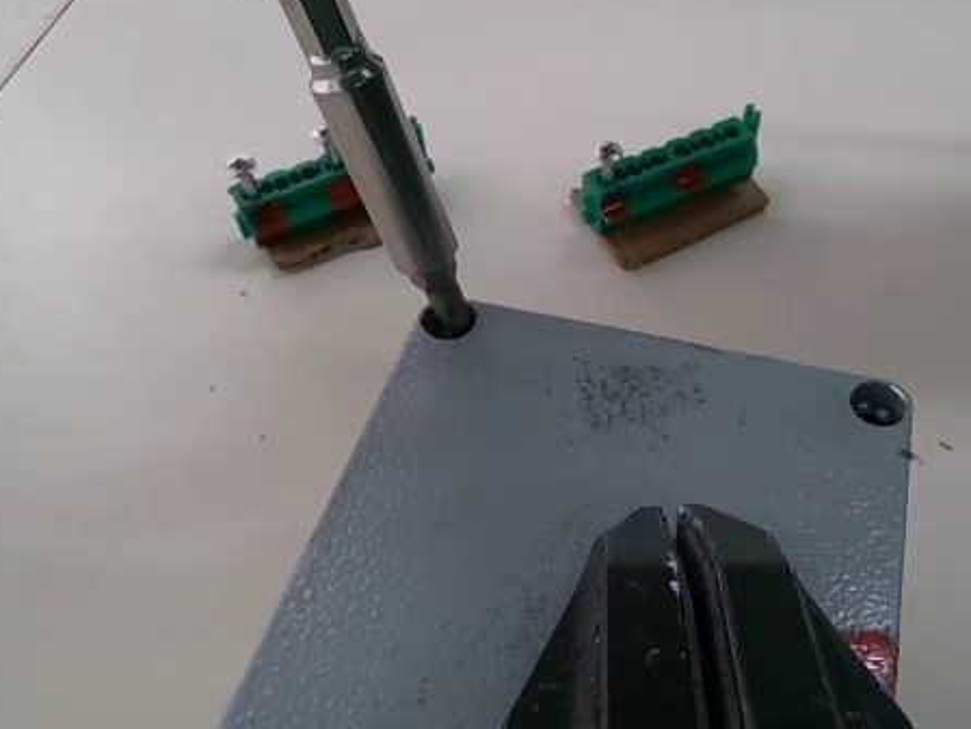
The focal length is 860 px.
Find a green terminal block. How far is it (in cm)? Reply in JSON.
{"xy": [716, 156], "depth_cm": 20.6}
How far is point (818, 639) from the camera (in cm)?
7.2
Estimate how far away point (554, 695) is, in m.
0.07
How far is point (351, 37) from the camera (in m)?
0.09
